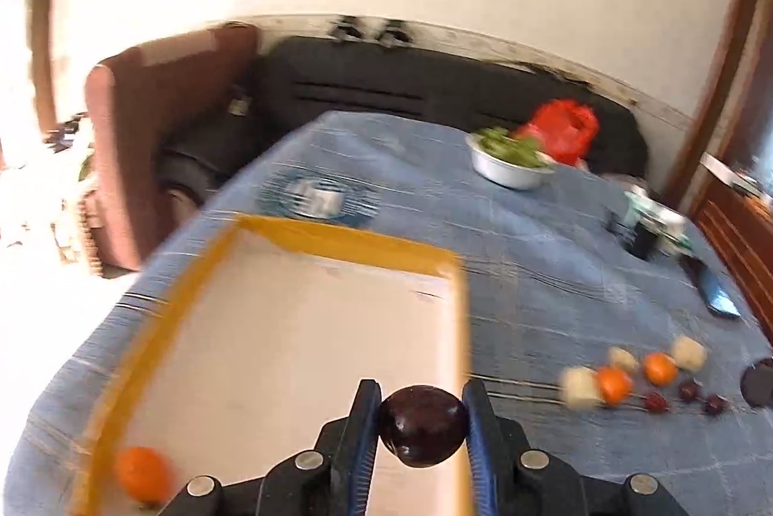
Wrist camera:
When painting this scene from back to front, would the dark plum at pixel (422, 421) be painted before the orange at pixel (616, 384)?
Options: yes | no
no
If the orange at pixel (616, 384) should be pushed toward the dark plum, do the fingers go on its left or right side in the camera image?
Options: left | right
right
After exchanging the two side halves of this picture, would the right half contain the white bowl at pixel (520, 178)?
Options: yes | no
no
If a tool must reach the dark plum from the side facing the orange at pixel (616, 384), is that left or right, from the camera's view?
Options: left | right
right
